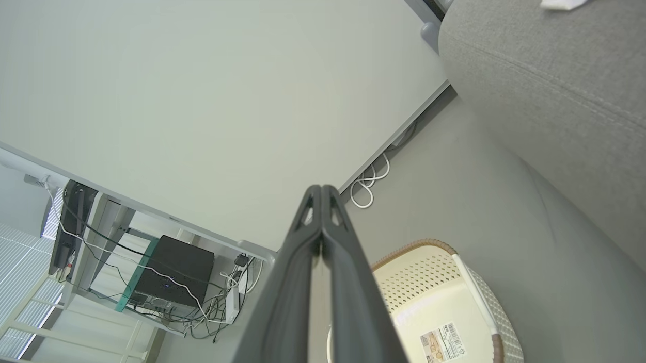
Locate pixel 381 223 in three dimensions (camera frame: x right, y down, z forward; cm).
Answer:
(17.9, 12.7, 76.7)

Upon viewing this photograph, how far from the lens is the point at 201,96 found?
667 millimetres

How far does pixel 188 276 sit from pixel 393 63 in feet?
6.543

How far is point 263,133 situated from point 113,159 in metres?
0.464

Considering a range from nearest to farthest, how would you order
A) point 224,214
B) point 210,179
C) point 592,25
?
1. point 592,25
2. point 210,179
3. point 224,214

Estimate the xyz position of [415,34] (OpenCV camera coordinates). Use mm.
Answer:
(238, -378, 633)

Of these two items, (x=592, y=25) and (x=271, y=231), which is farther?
(x=271, y=231)

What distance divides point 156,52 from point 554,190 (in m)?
0.904

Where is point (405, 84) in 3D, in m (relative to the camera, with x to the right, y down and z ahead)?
(0.234, -0.275, 0.708)

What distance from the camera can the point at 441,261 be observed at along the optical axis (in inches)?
18.00

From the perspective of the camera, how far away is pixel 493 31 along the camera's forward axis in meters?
0.264

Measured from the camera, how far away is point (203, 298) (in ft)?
6.033

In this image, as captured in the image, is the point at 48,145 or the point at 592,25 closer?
the point at 592,25

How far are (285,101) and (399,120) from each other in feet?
1.153

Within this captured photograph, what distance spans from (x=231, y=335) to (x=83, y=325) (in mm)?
2141

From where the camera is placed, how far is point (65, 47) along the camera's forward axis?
1.826ft

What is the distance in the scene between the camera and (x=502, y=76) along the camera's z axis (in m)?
0.255

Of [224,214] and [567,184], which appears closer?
[567,184]

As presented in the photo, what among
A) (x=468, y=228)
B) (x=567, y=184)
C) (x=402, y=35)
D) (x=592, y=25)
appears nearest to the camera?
(x=592, y=25)

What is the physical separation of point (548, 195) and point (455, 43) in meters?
0.339

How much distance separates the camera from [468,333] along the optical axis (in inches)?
17.20

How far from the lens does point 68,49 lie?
0.560 m

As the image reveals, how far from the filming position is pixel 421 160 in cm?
75.8
